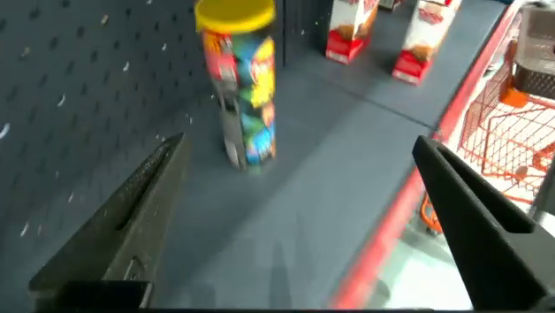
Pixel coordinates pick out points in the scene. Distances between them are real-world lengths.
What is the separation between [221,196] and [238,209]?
0.096ft

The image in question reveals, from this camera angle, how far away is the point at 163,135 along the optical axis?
0.393 meters

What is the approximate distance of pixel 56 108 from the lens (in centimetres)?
27.0

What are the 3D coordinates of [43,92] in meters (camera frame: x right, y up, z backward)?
(-0.208, 0.057, -0.255)

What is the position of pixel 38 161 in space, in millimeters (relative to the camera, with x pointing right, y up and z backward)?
(-236, -5, -281)

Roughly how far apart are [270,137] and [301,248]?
14.0 centimetres

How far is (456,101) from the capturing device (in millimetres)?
496

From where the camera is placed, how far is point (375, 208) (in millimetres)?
354

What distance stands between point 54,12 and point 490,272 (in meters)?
0.322

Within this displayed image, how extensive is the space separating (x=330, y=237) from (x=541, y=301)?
0.271m

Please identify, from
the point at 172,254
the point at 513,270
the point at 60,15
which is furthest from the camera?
the point at 172,254

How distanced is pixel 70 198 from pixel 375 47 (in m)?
0.586

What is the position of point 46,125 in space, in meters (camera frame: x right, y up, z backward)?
(-0.219, 0.030, -0.270)

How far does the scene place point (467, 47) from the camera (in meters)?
0.614

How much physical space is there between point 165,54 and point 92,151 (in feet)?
0.453

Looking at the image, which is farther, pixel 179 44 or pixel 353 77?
pixel 353 77

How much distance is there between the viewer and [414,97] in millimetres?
496

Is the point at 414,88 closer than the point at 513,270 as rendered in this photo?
No

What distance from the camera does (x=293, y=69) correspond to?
0.538m

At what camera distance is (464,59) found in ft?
1.901

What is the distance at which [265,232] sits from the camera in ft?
1.085

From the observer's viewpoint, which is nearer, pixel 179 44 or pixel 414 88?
pixel 179 44

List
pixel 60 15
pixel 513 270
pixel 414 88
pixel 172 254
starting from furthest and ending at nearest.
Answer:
pixel 414 88 → pixel 172 254 → pixel 60 15 → pixel 513 270
